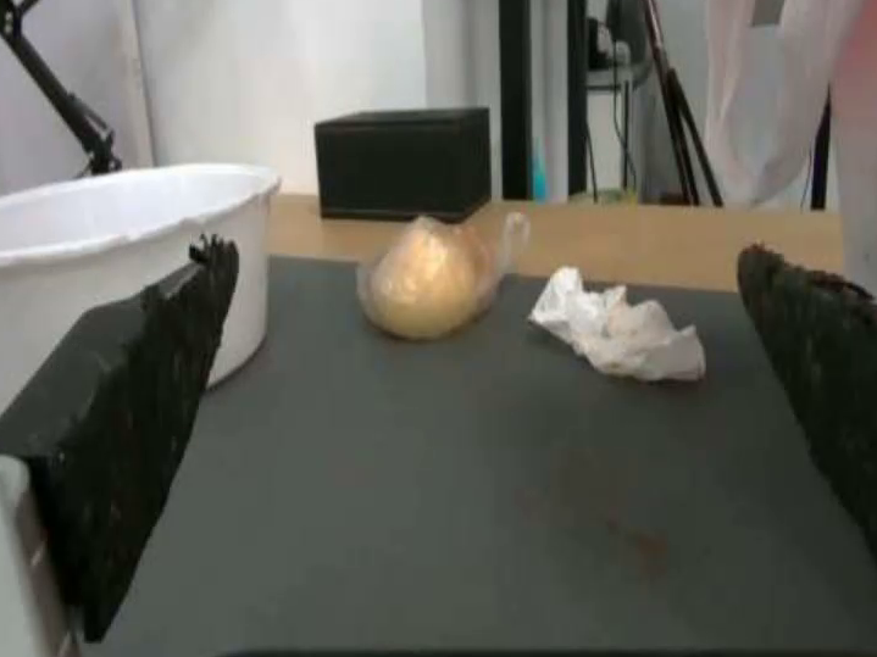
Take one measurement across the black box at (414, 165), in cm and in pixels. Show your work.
True size ≈ 22.6 cm
Opposite edges: (317, 168), (490, 164)
Size in pixels = √((490 − 317)² + (168 − 164)²) = 173 px
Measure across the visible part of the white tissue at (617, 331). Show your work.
True size ≈ 12.5 cm
Opposite edges: (540, 297), (704, 370)
Size in pixels = √((704 − 540)² + (370 − 297)²) = 180 px
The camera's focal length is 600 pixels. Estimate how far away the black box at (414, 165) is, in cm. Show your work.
Depth = focal length × true size / size in pixels = 600 × 22.6 / 173 = 78.4 cm
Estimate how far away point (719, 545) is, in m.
0.24
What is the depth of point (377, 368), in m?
0.41
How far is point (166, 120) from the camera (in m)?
1.04
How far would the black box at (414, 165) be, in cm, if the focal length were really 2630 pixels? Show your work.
Depth = focal length × true size / size in pixels = 2630 × 22.6 / 173 = 343.6 cm
